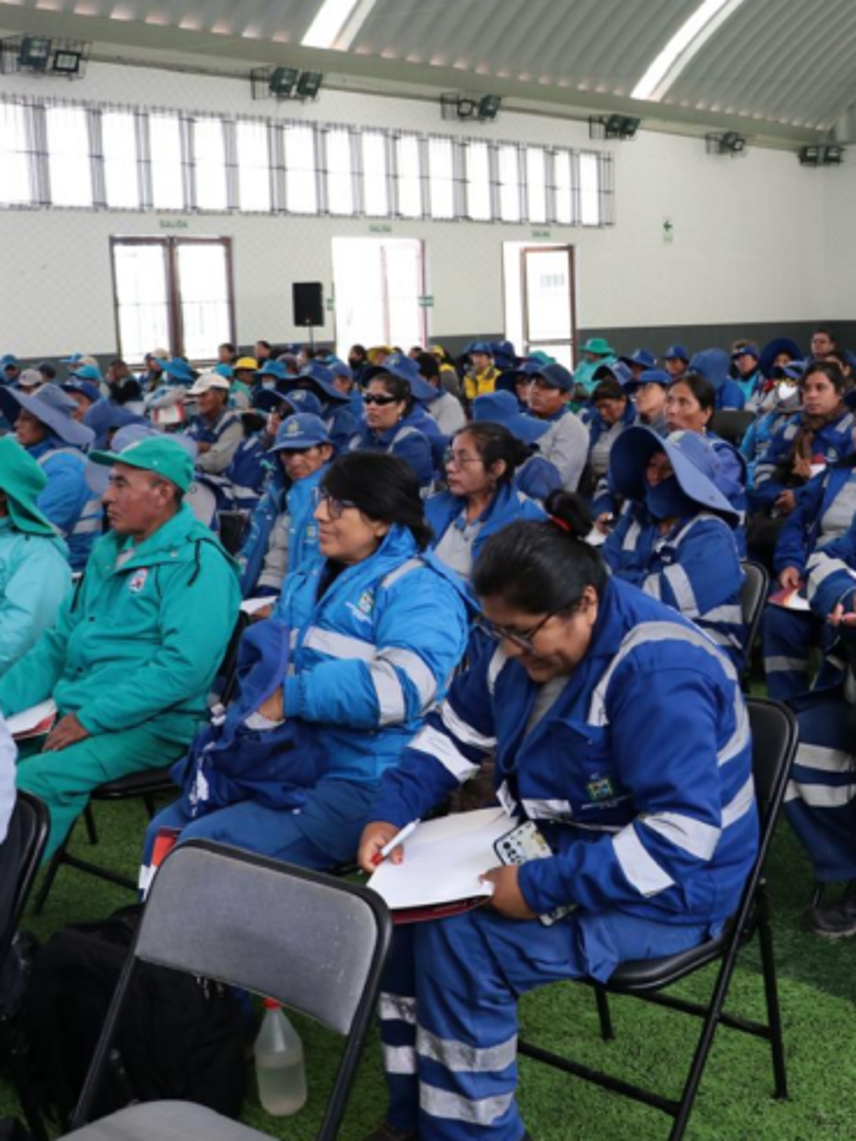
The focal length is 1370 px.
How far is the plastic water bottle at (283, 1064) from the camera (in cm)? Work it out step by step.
Opposite edges: (273, 1000), (284, 1116)
True size ≈ 27.8 cm
Apparent size = sqrt((284 - 273)^2 + (1116 - 1000)^2) = 117 px
Distance = focal length * true size / apparent size = 1370 * 27.8 / 117 = 325.5 cm
